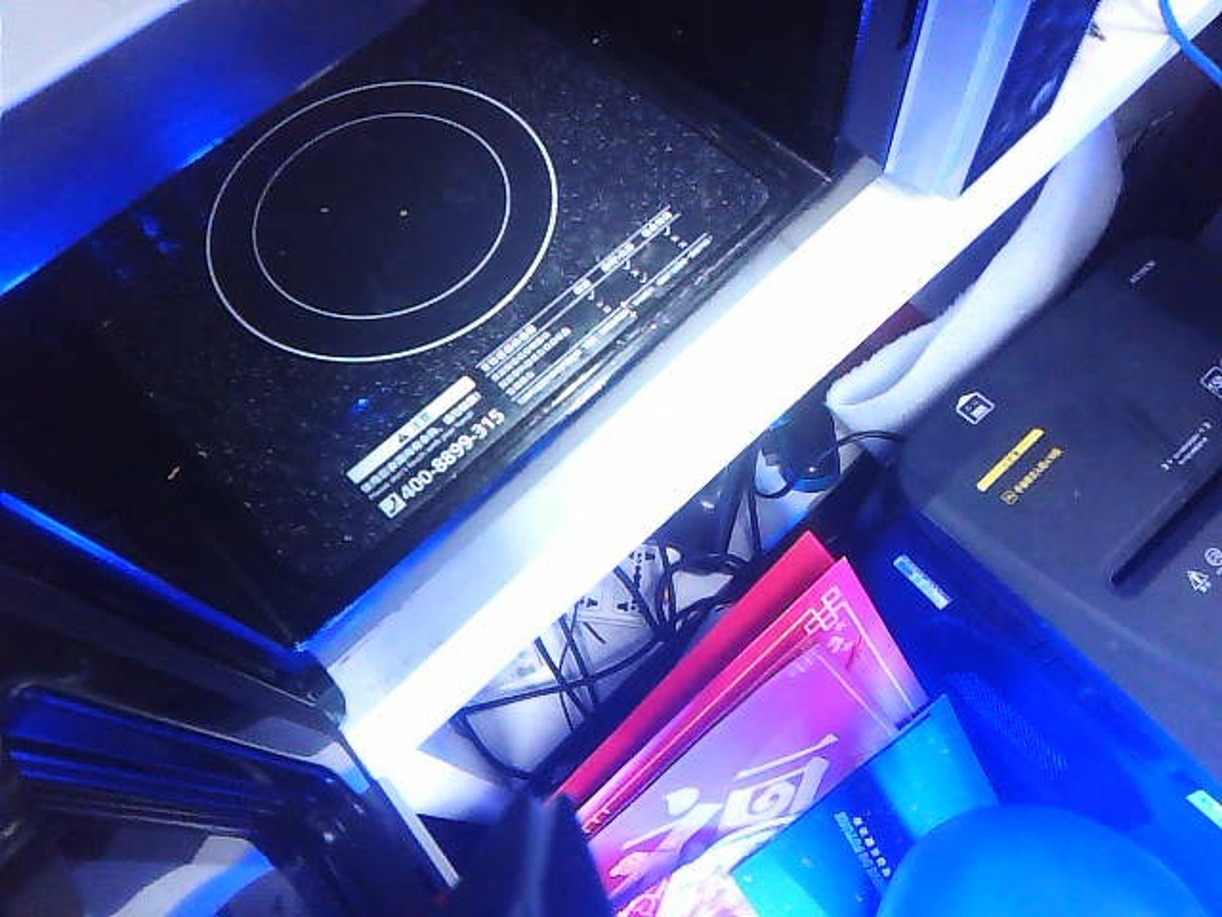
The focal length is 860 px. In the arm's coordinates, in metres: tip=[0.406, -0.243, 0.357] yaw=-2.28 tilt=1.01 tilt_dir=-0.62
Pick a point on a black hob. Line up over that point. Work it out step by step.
Black hob: pixel (384, 230)
Spot straight below the gripper: (678, 889)
Gap right in the image ≈ -0.130 m
Gap up in the image ≈ 0.262 m
Image right, in the arm's axes = (cos(yaw), sin(yaw)) = (cos(-2.28), sin(-2.28)) = (-0.651, -0.759)
Image up, in the arm's axes = (-sin(yaw), cos(yaw)) = (0.759, -0.651)
Move = gap right * image right + gap up * image up = -0.130 * (-0.651, -0.759) + 0.262 * (0.759, -0.651) = (0.283, -0.072) m
Goal = tip + move = (0.406, -0.243) + (0.283, -0.072) = (0.689, -0.315) m
Length of the move = sqrt(0.283^2 + (-0.072)^2) = 0.292 m
Lined up before moving (within 0.02 m)? 0.292 >= 0.02, so no
